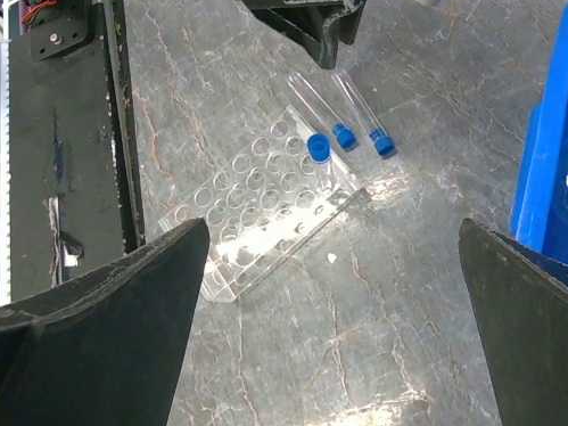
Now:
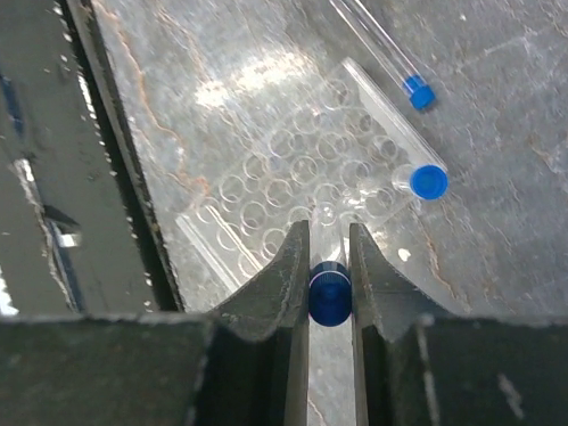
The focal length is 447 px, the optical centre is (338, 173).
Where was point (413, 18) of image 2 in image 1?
[342, 92]
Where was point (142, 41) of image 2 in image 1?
[160, 114]
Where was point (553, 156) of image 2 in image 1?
[440, 176]
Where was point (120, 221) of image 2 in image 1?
[116, 242]
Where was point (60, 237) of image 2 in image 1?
[66, 257]
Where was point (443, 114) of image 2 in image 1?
[362, 152]
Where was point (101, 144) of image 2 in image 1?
[116, 184]
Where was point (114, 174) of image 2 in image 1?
[120, 207]
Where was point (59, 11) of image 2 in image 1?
[108, 98]
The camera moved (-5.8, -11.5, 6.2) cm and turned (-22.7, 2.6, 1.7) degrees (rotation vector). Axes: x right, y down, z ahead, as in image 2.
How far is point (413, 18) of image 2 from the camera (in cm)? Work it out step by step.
Match in image 1: (342, 92)
Lens distortion: small
With the camera's turn undone = (342, 92) rotated by (22.7, -2.6, -1.7) degrees = (315, -117)
Shift in y = -117 - 18 = -135 px
Pixels from centre = -117 - 173 = -290 px
Depth = (focal length · move down - pixels from centre · move ahead) / shift = (447 · (-11.5) - (-290) · 6.2) / (-135) = (-5140.5 - (-1798)) / (-135) = -3342.5 / (-135) = 24.8 cm
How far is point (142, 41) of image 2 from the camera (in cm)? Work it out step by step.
Match in image 1: (160, 114)
Lens distortion: small
With the camera's turn undone = (160, 114) rotated by (22.7, -2.6, -1.7) degrees = (103, -84)
Shift in y = -84 - 41 = -125 px
Pixels from centre = -84 - 173 = -257 px
Depth = (focal length · move down - pixels from centre · move ahead) / shift = (447 · (-11.5) - (-257) · 6.2) / (-125) = (-5140.5 - (-1593.4)) / (-125) = -3547.1 / (-125) = 28.4 cm
